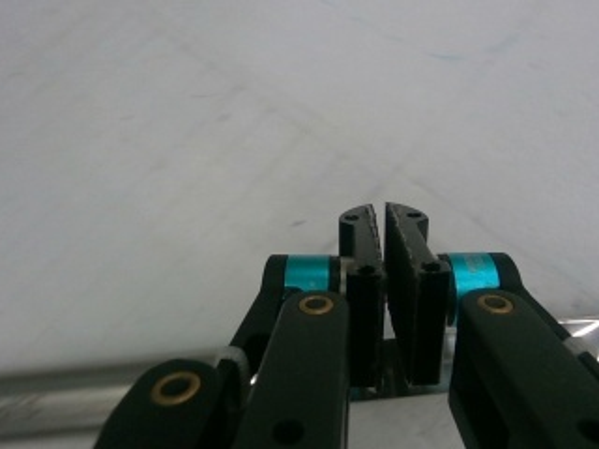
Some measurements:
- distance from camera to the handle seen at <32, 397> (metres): 0.128
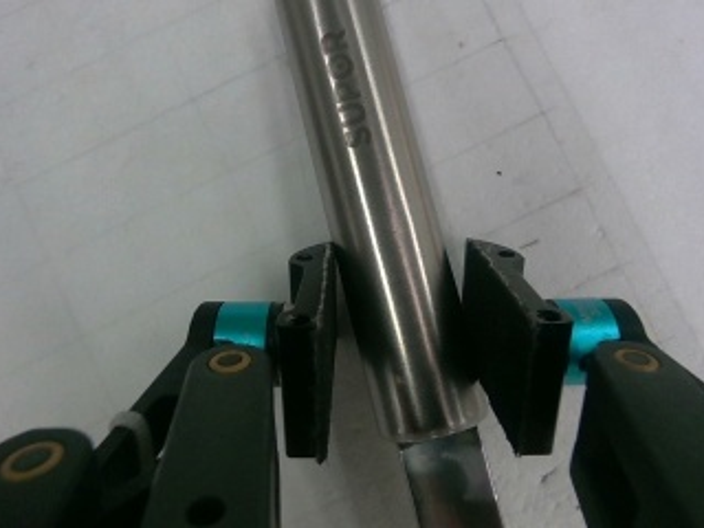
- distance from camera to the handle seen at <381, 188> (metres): 0.090
